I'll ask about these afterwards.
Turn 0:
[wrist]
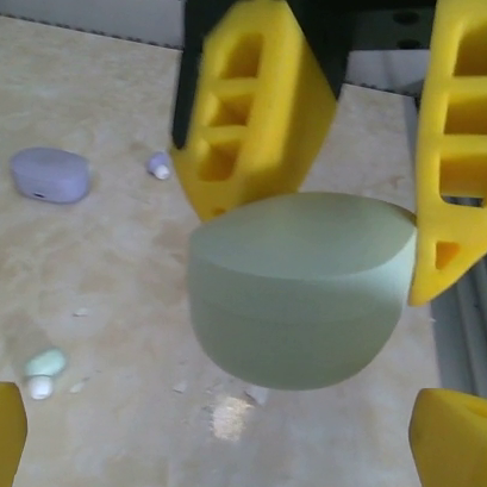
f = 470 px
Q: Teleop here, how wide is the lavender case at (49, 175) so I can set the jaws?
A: 5.6 centimetres.
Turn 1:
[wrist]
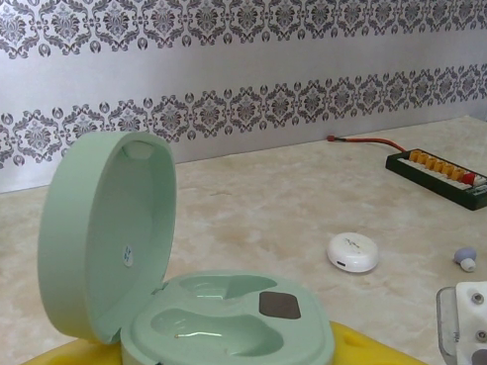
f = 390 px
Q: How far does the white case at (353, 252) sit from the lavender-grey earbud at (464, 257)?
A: 11.1 centimetres.
